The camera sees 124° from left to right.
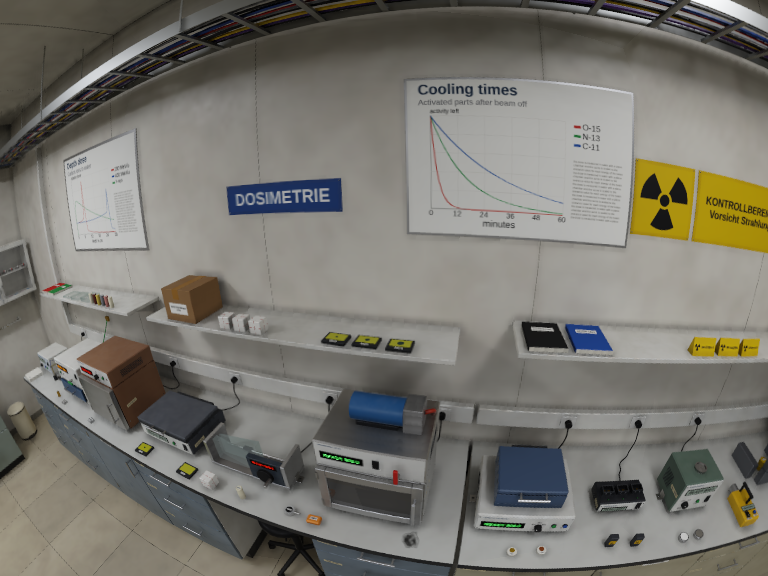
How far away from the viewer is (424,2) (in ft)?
3.209

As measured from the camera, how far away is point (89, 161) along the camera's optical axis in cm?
174.9

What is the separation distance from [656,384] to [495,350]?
0.866 meters

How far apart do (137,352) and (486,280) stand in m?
1.948

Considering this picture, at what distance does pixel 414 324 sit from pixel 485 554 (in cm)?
101.1

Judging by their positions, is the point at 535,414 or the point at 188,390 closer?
the point at 535,414

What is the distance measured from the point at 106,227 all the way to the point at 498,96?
245.1 cm

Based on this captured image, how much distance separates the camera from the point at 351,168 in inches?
53.87

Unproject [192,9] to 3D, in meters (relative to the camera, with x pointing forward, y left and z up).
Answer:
(1.253, 1.000, 1.455)

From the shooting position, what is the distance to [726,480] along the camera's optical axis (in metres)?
1.005

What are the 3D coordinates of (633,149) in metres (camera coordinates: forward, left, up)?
(1.042, -0.947, 0.526)

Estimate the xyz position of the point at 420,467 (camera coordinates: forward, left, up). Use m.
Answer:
(1.091, -0.124, -0.608)

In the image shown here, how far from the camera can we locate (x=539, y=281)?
132.5 centimetres

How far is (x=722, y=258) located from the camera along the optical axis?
104.5 cm

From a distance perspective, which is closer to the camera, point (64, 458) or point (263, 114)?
point (263, 114)

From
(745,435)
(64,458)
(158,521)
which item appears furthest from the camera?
(64,458)

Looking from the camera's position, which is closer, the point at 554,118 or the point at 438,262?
the point at 554,118

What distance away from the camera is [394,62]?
3.862 ft

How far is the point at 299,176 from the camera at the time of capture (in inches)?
56.48

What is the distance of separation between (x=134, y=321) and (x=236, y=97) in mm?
1733

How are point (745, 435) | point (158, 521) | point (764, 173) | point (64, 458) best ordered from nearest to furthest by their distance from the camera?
1. point (764, 173)
2. point (745, 435)
3. point (158, 521)
4. point (64, 458)

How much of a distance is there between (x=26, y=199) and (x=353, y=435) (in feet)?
12.845

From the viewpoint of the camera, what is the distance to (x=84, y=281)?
7.142ft
